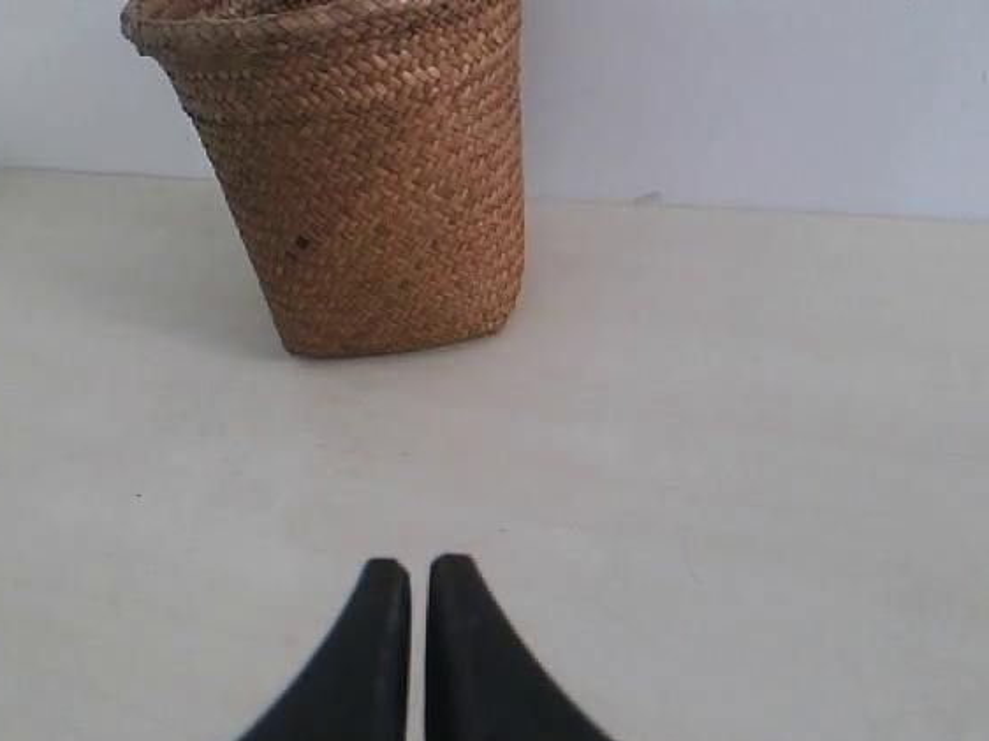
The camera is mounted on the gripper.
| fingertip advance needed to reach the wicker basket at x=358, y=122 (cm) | 39.9 |
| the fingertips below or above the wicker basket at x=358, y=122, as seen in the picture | below |
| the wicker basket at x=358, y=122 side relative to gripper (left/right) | left |
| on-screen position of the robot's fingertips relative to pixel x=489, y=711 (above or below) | above |
